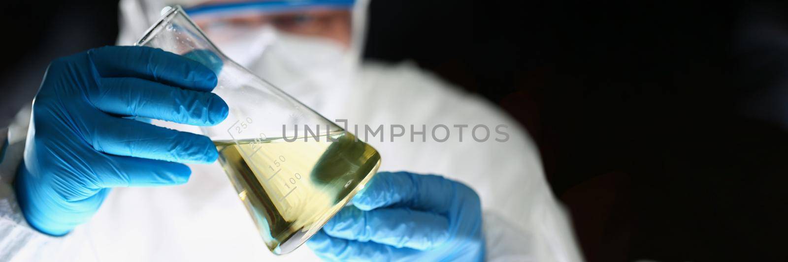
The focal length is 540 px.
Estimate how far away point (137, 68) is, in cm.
32.7
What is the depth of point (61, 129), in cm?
32.3
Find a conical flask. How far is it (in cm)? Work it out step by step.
Location: (273, 143)
Opposite edges: (164, 14), (332, 214)
Span in pixels = √((332 − 164)² + (214 − 14)²) = 261 px
Real span ≈ 14.2 cm
Distance from the camera = focal length × real span / span in pixels = 540 × 14.2 / 261 = 29.4 cm
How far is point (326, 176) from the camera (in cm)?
28.6
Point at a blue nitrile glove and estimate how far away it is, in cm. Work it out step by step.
Location: (107, 137)
Opposite edges: (17, 194), (205, 67)
Span in pixels = √((205 − 17)² + (194 − 67)²) = 227 px
Real span ≈ 13.7 cm
Distance from the camera = focal length × real span / span in pixels = 540 × 13.7 / 227 = 32.6 cm
